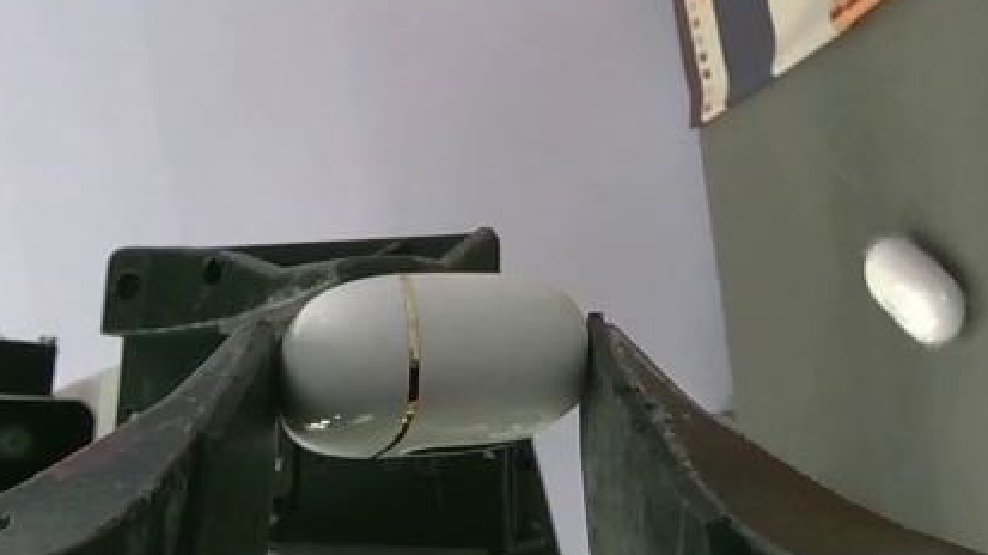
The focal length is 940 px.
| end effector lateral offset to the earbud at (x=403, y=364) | 0.5 centimetres to the left |
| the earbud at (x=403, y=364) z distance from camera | 13.3 centimetres |
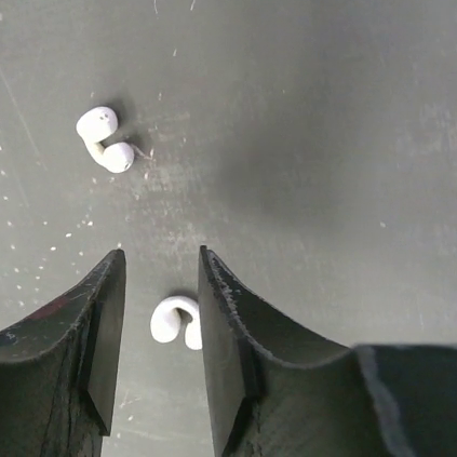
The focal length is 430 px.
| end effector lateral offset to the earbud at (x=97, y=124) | 2.6 centimetres to the left |
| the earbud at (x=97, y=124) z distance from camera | 16.7 centimetres |
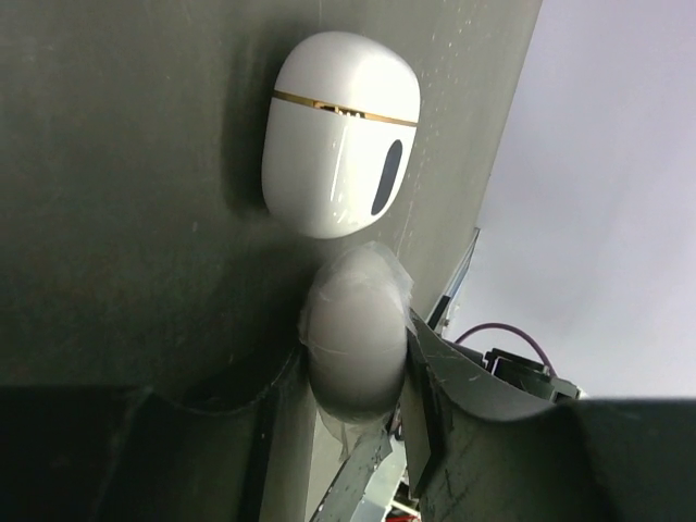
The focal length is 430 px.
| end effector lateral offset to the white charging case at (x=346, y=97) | 0.2 centimetres to the left |
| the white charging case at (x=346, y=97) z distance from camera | 8.0 centimetres |
